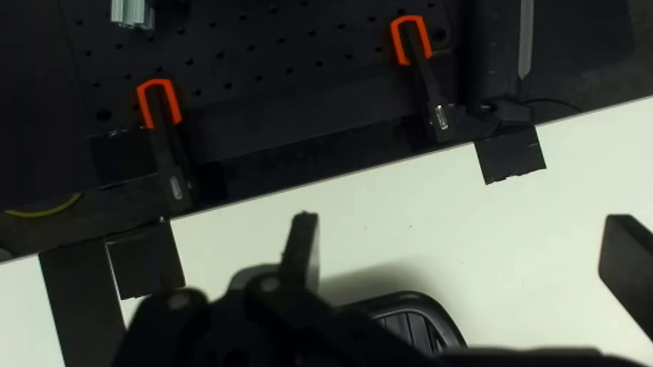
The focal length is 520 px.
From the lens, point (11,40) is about 43.6 centimeters away.
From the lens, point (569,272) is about 40.7 centimeters away.
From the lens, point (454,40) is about 43.0 centimeters away.
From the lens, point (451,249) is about 40.6 centimeters away.
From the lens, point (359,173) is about 40.3 centimeters away.
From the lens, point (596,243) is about 40.5 centimeters away.
